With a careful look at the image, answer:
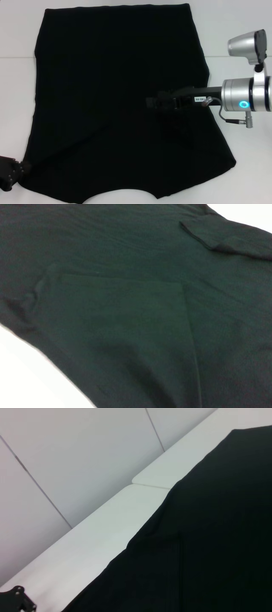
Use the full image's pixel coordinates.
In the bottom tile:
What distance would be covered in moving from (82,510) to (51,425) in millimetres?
248

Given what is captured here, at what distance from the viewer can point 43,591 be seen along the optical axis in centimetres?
52.6

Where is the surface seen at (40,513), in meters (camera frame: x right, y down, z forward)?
(-0.269, 0.007, 0.715)

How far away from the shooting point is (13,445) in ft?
2.10

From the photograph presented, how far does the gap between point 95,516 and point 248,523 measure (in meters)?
0.41

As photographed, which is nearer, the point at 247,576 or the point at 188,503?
the point at 247,576

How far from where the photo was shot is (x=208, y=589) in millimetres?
341

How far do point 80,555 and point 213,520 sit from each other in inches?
11.68

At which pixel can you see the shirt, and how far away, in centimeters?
(212,535), 41.8 centimeters

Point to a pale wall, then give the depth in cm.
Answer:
(64, 459), 71.1 cm

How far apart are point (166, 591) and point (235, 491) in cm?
23.9

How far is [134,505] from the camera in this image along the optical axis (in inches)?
25.23

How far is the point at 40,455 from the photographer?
2.229 feet

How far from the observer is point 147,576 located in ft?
1.36

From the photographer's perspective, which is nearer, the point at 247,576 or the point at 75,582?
the point at 247,576

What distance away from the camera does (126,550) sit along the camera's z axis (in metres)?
0.50

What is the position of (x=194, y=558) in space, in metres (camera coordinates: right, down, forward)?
(0.087, 0.073, 0.397)

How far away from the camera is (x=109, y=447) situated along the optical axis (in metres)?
0.77

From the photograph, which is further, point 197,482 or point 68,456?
point 68,456
